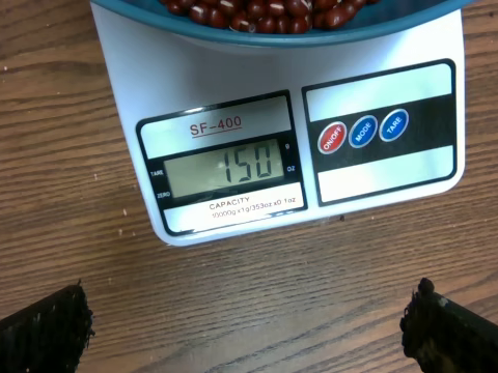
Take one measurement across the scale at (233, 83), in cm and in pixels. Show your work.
Real size ≈ 15.4 cm
Edge pixels: (121, 123), (465, 123)
Size in the image = 465 − 121 = 344 px
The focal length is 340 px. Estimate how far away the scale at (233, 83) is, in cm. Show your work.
Distance from the camera = focal length × real size ÷ size in the image = 340 × 15.4 ÷ 344 = 15.2 cm
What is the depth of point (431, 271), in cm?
18.6
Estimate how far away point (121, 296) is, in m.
0.18
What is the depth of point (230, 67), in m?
0.14
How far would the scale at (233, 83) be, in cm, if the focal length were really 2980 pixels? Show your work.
Distance from the camera = focal length × real size ÷ size in the image = 2980 × 15.4 ÷ 344 = 133.4 cm
